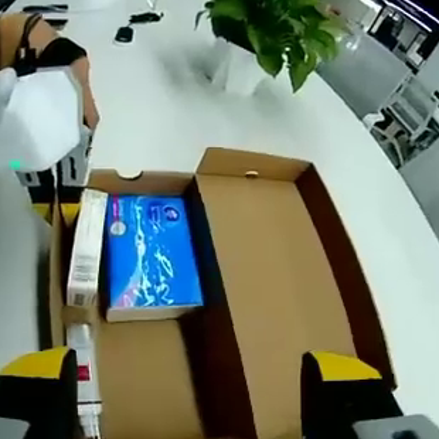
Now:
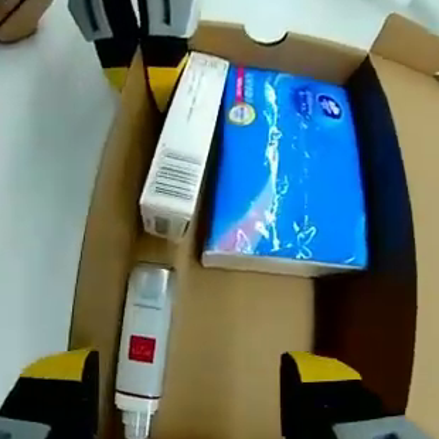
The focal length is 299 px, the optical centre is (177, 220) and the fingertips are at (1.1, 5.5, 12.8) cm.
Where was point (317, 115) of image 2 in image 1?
[163, 221]
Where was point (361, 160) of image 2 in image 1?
[193, 243]
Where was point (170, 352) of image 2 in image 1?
[98, 373]
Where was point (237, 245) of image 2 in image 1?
[124, 304]
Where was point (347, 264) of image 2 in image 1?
[190, 303]
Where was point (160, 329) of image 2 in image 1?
[90, 360]
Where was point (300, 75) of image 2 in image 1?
[152, 195]
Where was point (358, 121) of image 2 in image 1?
[191, 218]
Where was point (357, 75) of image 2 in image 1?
[189, 188]
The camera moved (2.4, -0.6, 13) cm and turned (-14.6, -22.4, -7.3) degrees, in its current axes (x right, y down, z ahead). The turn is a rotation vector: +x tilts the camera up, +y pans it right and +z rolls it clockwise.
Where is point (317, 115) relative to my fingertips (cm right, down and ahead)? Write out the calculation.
Same point in image 1: (163, 221)
Lens distortion: too large to triangulate
Estimated depth ~ 17.4 cm
Right of the camera ~ 9.3 cm
Down from the camera ~ -7.0 cm
From the fingertips = (right, down, depth) - fingertips = (9.3, -7.0, 17.4) - (1.1, 5.5, 12.8) = (8.2, -12.5, 4.6) cm
Between the fingers? no
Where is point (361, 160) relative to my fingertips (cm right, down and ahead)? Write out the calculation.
Same point in image 1: (193, 243)
Lens distortion: too large to triangulate
Estimated depth ~ 16.5 cm
Right of the camera ~ 12.0 cm
Down from the camera ~ -3.9 cm
From the fingertips = (right, down, depth) - fingertips = (12.0, -3.9, 16.5) - (1.1, 5.5, 12.8) = (10.9, -9.4, 3.7) cm
Between the fingers? no
